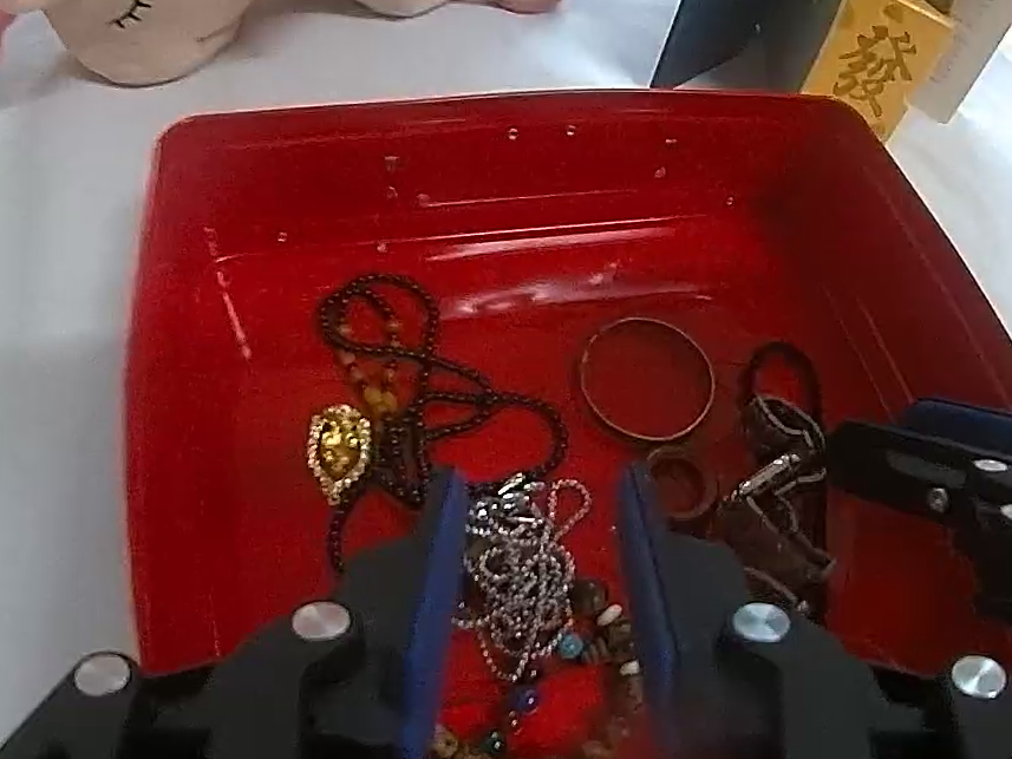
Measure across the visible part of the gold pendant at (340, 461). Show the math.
Actual size ≈ 3.0 cm
Endpoints: (340, 404), (340, 503)
Size in the image = 503 − 404 = 99 px
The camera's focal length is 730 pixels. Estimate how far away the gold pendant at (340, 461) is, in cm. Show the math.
Depth = focal length × actual size ÷ size in the image = 730 × 3.0 ÷ 99 = 22.1 cm
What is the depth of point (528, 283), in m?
0.27
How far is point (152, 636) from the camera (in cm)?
12.1
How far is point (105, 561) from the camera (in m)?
0.18
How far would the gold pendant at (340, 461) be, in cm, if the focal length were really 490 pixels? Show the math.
Depth = focal length × actual size ÷ size in the image = 490 × 3.0 ÷ 99 = 14.8 cm
